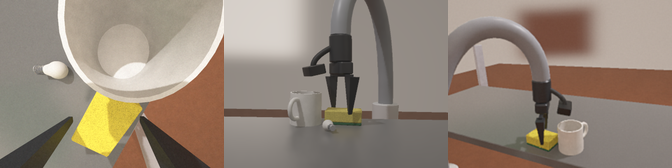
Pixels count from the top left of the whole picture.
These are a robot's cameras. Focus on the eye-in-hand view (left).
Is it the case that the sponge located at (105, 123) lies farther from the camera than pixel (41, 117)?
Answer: No
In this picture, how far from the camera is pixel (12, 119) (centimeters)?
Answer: Approximately 14.1 cm
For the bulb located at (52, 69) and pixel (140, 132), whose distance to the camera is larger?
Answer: Pixel (140, 132)
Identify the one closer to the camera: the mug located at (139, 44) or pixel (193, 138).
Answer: The mug located at (139, 44)
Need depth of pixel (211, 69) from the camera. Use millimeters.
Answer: Approximately 751 mm
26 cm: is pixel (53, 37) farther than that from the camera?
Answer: No
